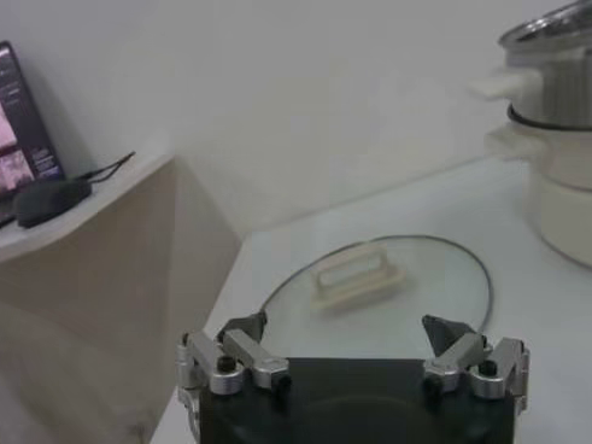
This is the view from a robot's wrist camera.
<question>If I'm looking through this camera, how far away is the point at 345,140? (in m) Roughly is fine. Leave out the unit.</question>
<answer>0.70</answer>
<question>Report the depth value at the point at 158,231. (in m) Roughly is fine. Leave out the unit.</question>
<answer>0.82</answer>
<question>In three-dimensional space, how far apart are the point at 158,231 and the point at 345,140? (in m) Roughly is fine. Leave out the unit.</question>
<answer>0.41</answer>
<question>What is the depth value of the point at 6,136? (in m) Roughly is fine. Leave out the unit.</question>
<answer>0.72</answer>
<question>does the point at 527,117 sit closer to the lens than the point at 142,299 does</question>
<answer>yes</answer>
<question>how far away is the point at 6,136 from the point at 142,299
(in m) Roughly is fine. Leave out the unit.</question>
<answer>0.39</answer>
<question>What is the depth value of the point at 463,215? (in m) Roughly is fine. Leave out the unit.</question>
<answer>0.54</answer>
